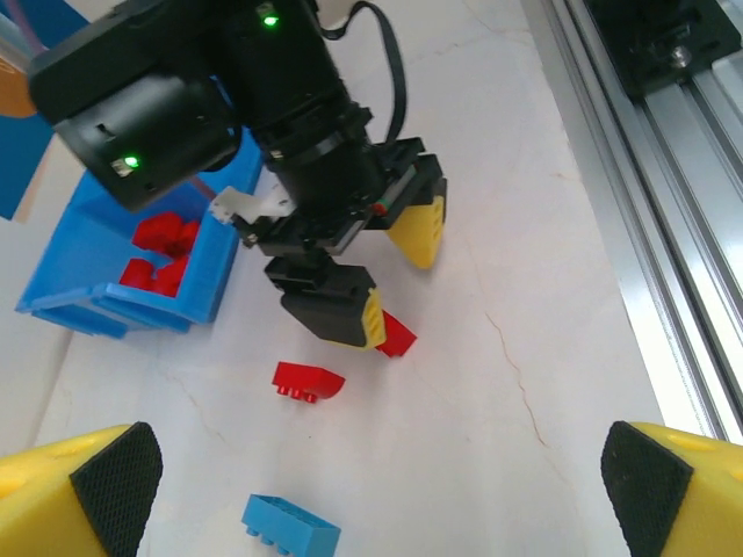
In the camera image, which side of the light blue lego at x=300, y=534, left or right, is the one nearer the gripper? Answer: right
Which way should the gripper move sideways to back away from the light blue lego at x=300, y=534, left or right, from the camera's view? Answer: right
